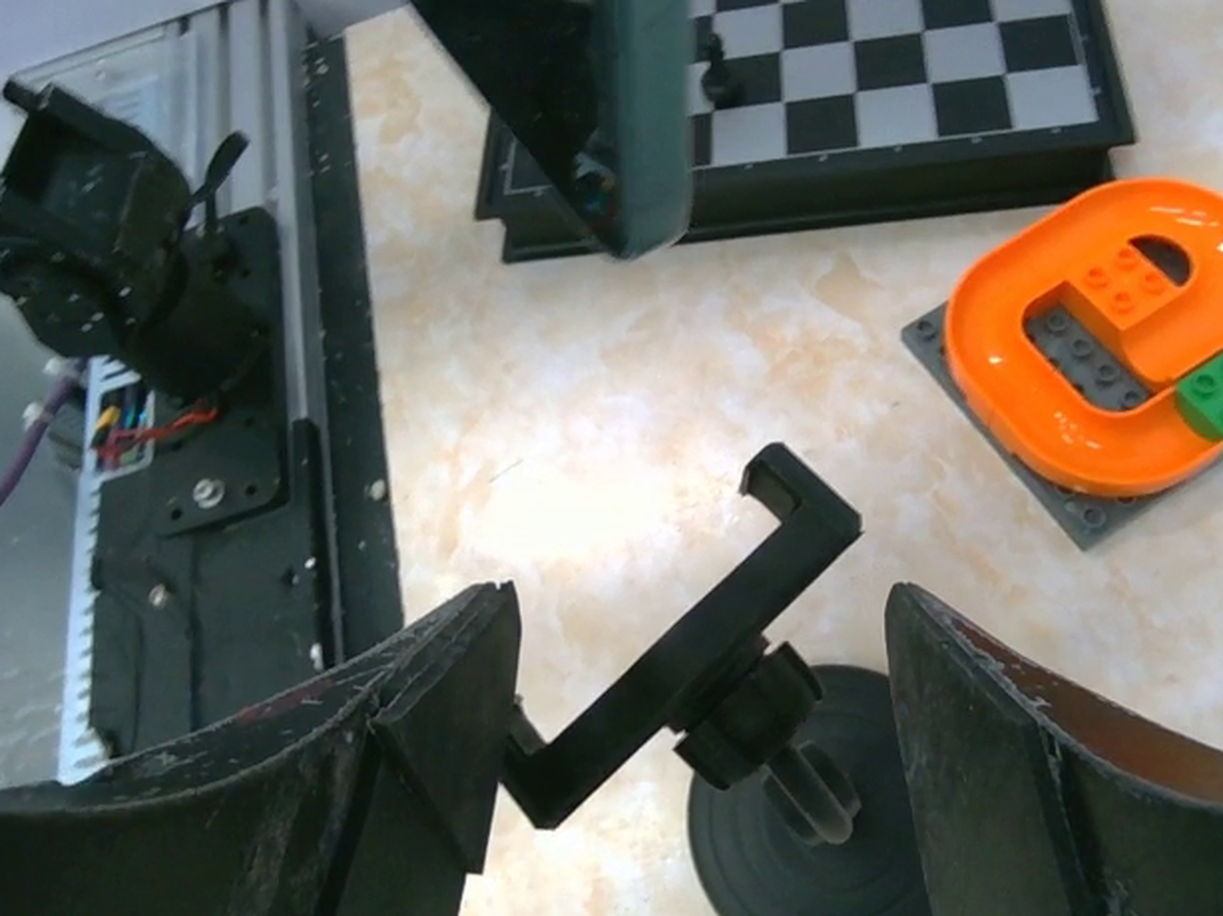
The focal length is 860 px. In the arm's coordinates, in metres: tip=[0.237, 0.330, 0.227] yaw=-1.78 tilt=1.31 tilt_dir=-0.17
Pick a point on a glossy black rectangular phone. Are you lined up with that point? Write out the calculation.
Glossy black rectangular phone: pixel (574, 64)
Where the gripper would land if it went straight down: (696, 602)
Gap right in the image ≈ 0.003 m
Gap up in the image ≈ 0.024 m
Image right, in the arm's axes = (cos(yaw), sin(yaw)) = (cos(-1.78), sin(-1.78)) = (-0.208, -0.978)
Image up, in the arm's axes = (-sin(yaw), cos(yaw)) = (0.978, -0.208)
Move = gap right × image right + gap up × image up = 0.003 × (-0.208, -0.978) + 0.024 × (0.978, -0.208) = (0.023, -0.008) m
Target = tip + move = (0.237, 0.330) + (0.023, -0.008) = (0.260, 0.322) m
Distance to move = √(0.023² + (-0.008)²) = 0.024 m
Lined up (within 0.02 m)? 0.024 ≥ 0.02, so no
